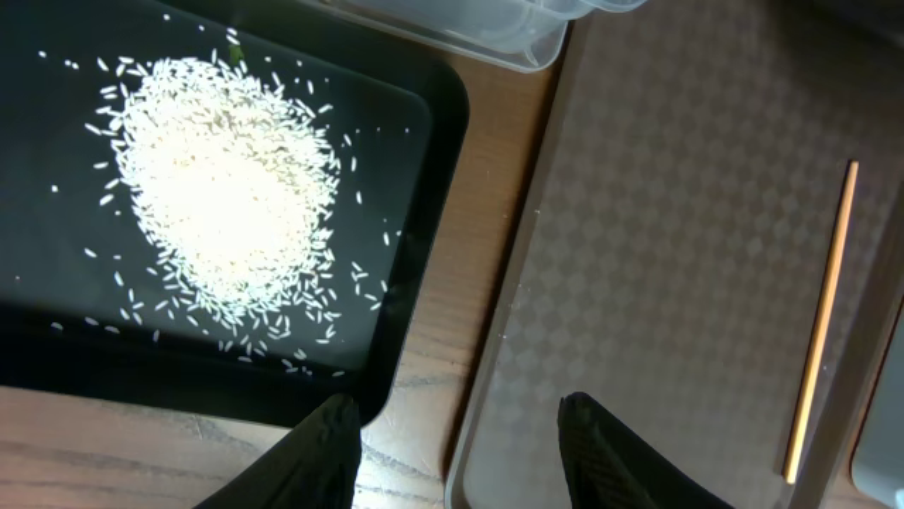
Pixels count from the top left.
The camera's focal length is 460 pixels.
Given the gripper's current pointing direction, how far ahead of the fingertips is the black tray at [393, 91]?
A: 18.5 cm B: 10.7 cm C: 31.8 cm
A
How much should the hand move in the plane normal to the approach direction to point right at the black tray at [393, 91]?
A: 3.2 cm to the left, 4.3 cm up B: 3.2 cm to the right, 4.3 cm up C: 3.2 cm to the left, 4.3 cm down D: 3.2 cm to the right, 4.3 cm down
A
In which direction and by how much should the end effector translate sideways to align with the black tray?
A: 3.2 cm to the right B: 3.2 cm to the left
B
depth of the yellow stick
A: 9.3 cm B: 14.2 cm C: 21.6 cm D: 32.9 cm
D
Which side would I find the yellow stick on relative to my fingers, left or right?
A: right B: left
A
